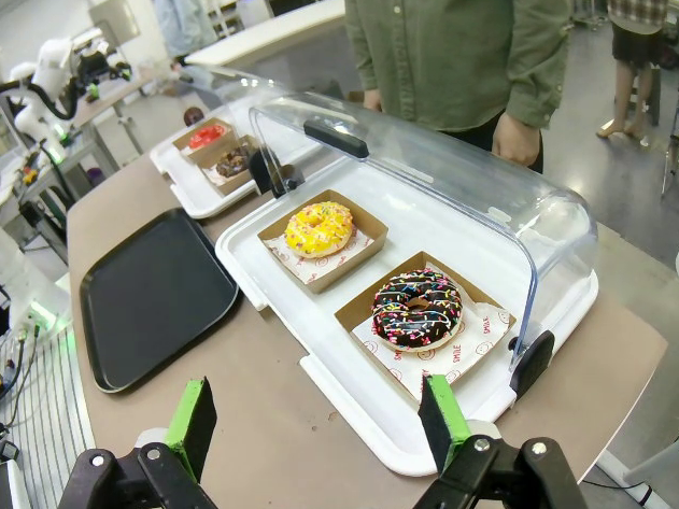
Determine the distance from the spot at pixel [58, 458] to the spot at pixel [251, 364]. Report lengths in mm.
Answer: 521 millimeters
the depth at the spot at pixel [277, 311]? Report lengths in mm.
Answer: 452 millimeters
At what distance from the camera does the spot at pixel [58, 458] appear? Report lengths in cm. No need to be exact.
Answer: 54 centimeters
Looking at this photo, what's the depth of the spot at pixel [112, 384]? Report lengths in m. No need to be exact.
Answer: 0.46 meters
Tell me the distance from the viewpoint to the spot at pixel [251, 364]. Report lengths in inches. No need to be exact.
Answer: 17 inches
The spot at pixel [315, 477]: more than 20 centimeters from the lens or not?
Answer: yes
